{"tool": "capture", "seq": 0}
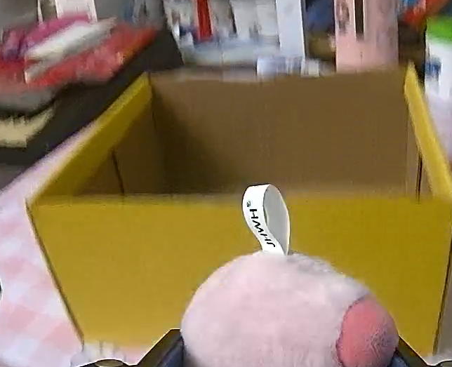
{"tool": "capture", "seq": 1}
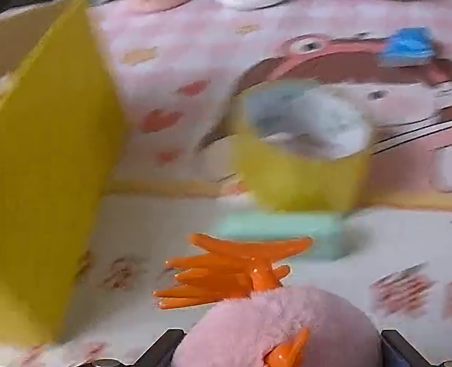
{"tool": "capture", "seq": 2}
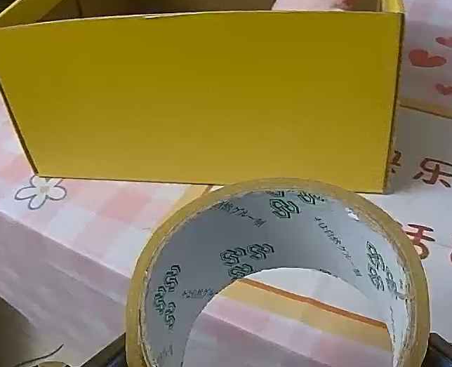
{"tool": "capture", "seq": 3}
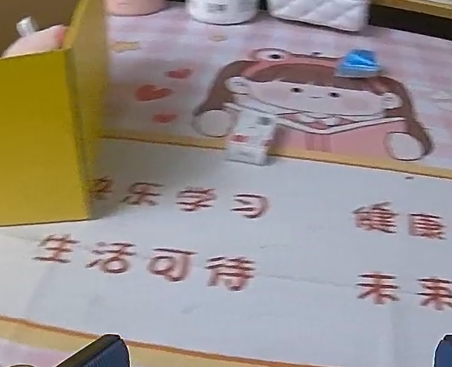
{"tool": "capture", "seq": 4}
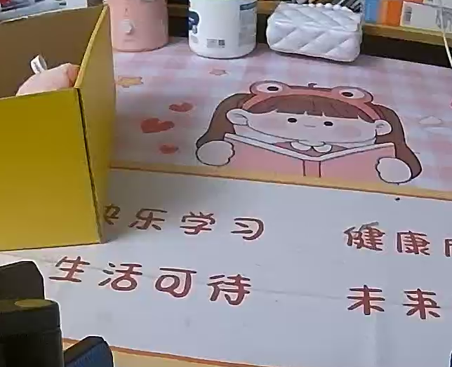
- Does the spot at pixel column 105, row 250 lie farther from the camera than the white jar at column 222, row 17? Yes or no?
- No
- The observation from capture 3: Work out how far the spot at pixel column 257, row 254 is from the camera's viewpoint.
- Approximately 319 millimeters
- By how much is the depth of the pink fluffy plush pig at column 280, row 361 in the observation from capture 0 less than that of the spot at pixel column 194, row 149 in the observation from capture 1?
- 275 millimeters
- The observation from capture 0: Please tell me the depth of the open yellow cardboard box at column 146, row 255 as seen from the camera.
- Approximately 300 millimeters
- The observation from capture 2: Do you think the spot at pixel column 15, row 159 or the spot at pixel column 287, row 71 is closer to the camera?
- The spot at pixel column 287, row 71
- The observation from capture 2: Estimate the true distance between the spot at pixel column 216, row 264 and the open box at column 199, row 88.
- Approximately 149 millimeters
